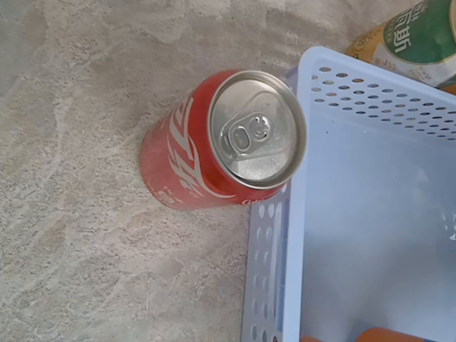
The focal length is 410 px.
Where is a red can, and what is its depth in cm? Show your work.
Pixel: (223, 151)
Opposite edges: (183, 100), (269, 196)
Apparent span = √((269 - 183)² + (196 - 100)²) = 129 px
Physical span ≈ 5.9 cm
Depth = focal length · physical span / apparent span = 410 · 5.9 / 129 = 18.8 cm
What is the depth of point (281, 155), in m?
0.199
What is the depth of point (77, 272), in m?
0.245
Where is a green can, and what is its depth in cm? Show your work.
Pixel: (437, 43)
Opposite edges: (407, 9), (447, 84)
Apparent span = √((447 - 407)² + (84 - 9)²) = 85 px
Physical span ≈ 5.9 cm
Depth = focal length · physical span / apparent span = 410 · 5.9 / 85 = 28.5 cm
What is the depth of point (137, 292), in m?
0.259
